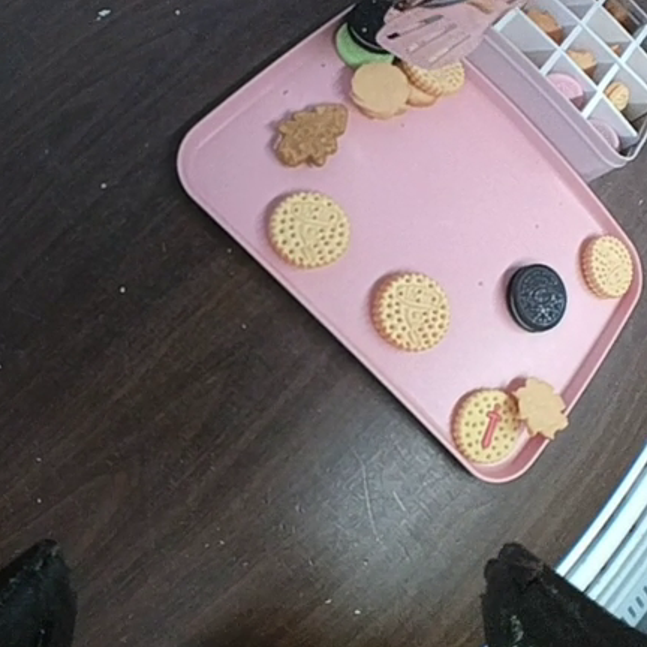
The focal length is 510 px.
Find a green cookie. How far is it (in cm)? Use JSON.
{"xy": [352, 54], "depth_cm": 31.4}
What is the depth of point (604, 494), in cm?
31.3
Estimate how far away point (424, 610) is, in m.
0.290
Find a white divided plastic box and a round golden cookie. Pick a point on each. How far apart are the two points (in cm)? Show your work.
White divided plastic box: at (601, 21), depth ≈ 30.8 cm
Round golden cookie: at (309, 228), depth ≈ 29.5 cm
Gap in the image plane ≈ 31.6 cm
Depth gap = 30.8 - 29.5 = 1.3 cm
Total distance = sqrt(gap in the image plane^2 + depth gap^2) = sqrt(31.6^2 + 1.3^2) = 31.6 cm
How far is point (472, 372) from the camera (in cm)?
30.6
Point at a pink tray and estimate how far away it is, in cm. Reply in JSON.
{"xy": [456, 193], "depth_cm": 31.9}
